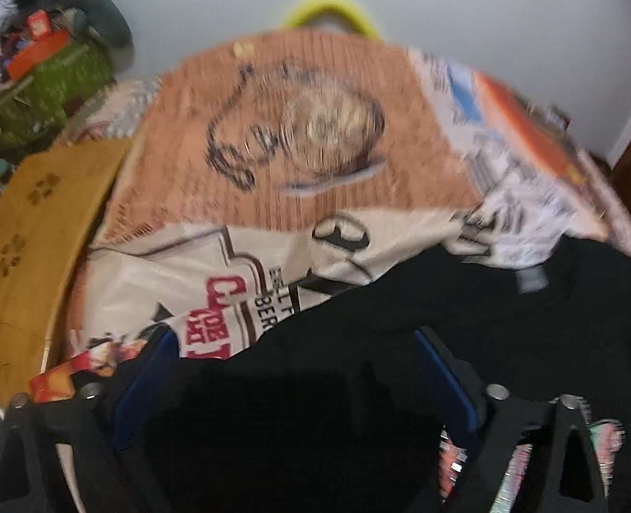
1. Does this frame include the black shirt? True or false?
True.
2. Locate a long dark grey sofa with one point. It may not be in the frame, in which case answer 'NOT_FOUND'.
NOT_FOUND
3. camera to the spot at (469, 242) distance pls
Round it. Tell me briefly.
Depth: 22cm.
